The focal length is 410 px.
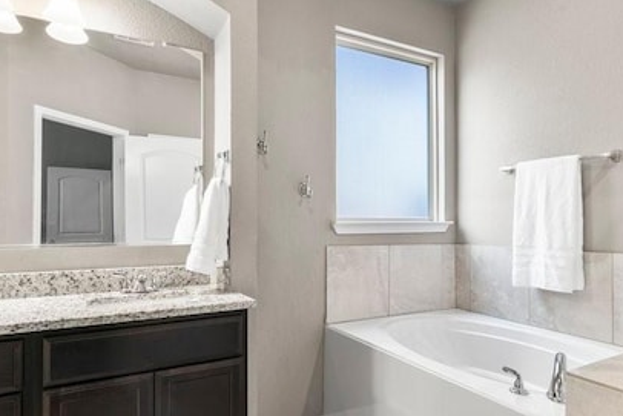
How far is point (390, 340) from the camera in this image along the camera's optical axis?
2.09m

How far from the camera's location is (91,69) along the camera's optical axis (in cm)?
192

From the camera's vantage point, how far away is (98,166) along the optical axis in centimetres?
189

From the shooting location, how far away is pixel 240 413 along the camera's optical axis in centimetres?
159

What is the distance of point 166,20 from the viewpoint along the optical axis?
207cm

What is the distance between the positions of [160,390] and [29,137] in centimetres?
116

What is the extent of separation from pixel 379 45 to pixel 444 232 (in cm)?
134

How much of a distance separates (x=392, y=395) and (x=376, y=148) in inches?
62.1

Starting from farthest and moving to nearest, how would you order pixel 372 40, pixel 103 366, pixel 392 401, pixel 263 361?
pixel 372 40 > pixel 263 361 > pixel 392 401 > pixel 103 366

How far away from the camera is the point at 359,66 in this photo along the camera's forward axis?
2.72m

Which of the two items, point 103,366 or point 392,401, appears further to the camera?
point 392,401

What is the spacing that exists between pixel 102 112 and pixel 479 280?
236 cm

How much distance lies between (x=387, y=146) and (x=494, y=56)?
885 millimetres

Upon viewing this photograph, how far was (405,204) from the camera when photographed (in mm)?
2825

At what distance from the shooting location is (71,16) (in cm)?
187

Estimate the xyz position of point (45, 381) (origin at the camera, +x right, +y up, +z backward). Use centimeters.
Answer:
(-82, -54, -130)

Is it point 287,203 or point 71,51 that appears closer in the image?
point 71,51

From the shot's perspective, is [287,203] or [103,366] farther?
[287,203]

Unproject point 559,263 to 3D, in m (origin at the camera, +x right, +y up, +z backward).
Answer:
(1.30, -0.29, -2.03)

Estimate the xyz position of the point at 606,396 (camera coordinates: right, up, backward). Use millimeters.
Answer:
(775, -495, -995)

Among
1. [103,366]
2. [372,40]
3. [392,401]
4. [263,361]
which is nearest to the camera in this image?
[103,366]

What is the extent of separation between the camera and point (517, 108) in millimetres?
2427

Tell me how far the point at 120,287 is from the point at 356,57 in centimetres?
196
